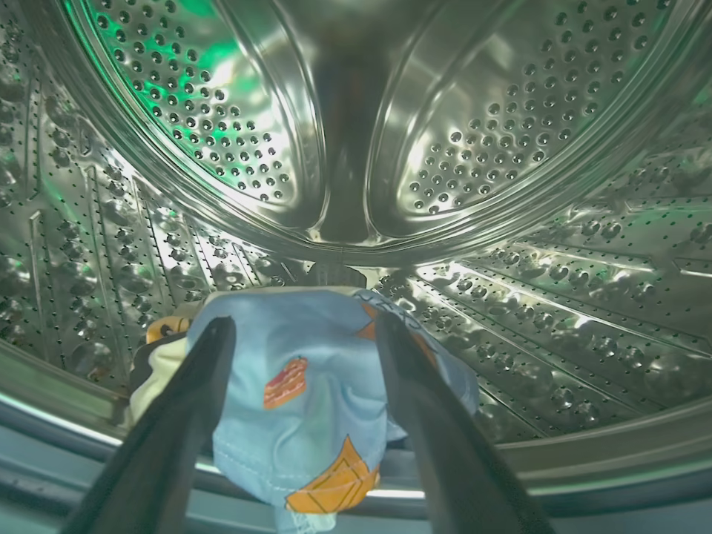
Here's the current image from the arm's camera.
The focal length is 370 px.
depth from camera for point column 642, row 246 Close to 25.3 centimeters.
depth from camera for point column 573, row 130 Close to 29.0 centimeters.
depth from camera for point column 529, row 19 Close to 25.9 centimeters.
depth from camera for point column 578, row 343 Close to 25.7 centimeters.
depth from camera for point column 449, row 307 Close to 32.6 centimeters.
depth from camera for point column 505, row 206 Close to 32.7 centimeters.
